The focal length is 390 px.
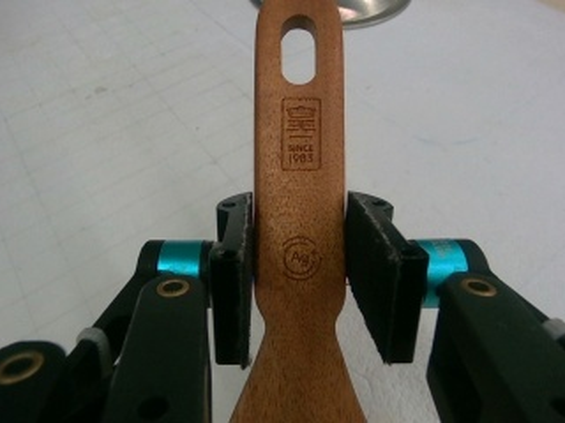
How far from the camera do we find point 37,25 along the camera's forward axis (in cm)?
30.9

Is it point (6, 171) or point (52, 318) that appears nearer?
point (52, 318)

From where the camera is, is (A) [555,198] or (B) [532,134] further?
(B) [532,134]

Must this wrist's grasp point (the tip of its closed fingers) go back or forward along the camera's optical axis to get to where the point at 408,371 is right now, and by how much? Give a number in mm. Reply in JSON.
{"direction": "forward", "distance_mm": 49}

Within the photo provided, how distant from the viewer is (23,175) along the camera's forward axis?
0.713 feet

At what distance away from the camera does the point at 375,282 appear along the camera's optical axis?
3.17 inches

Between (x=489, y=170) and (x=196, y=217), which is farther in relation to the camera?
(x=489, y=170)

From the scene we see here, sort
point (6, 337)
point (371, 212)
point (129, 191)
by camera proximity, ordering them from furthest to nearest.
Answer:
point (129, 191), point (6, 337), point (371, 212)

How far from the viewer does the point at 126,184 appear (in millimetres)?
214

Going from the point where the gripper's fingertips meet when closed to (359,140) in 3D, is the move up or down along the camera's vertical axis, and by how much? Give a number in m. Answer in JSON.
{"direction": "up", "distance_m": 0.050}

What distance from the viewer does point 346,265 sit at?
0.312 ft

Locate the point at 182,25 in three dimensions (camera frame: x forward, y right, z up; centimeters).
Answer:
(30.9, -8.2, 15.3)

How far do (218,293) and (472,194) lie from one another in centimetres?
18.5

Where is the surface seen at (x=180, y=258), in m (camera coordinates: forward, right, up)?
(0.080, -0.021, -0.010)

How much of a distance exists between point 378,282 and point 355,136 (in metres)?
0.173

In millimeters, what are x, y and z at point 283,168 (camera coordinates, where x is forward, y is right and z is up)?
(92, 0, 10)

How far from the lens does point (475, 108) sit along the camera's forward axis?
0.254 metres

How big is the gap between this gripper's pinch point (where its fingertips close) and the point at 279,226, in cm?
2.3

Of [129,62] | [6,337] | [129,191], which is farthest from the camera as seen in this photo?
[129,62]

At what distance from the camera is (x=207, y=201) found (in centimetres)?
20.8

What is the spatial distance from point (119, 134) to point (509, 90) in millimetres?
259

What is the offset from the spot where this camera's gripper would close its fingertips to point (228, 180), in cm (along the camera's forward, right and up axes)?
(10.4, -3.3, 2.4)

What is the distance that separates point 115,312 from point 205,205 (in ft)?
0.462

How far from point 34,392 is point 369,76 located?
0.888 ft

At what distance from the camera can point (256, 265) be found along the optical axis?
0.091 metres

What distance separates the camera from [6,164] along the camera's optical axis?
222 millimetres
